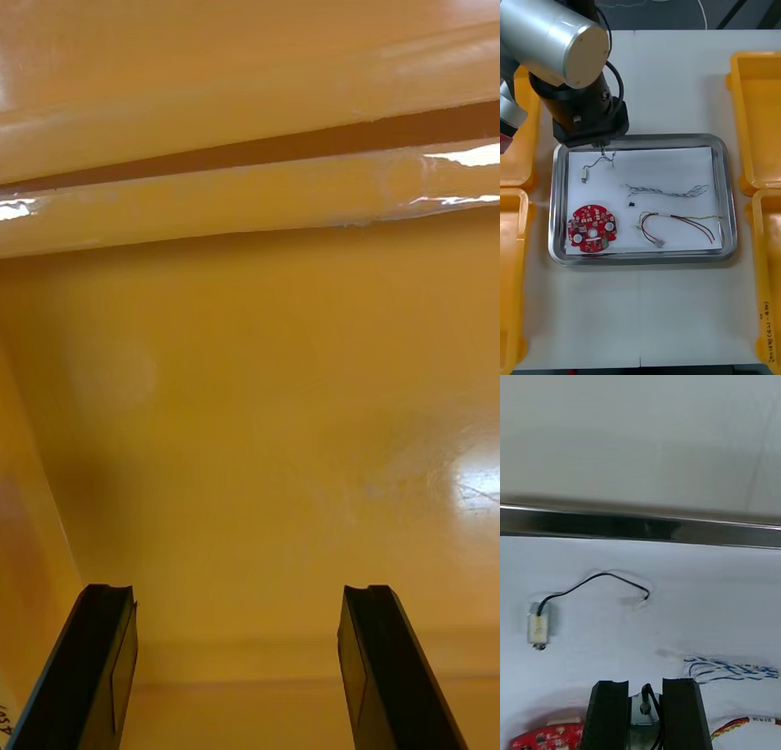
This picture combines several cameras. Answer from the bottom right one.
Say whether pixel (566,699) sits closer to the lens than pixel (619,397) does. Reply YES or NO.
NO

How far does the camera sit from the table at (658,392) in millimetres? Roughly is fine.
141

Give me the range from the camera to pixel (735,489). (in millimetres) Roughly is fine.
166

Which lies at the greater depth: pixel (589,423) or pixel (771,635)?
pixel (771,635)

distance from the table at (658,392) to pixel (619,397) in millimetres? Roughly is fine.
18

How far off is pixel (771,635) from pixel (589,423) in millimetres? Roughly is fine.
172

depth of pixel (711,377)
(in millimetres) Roughly is fine.
140

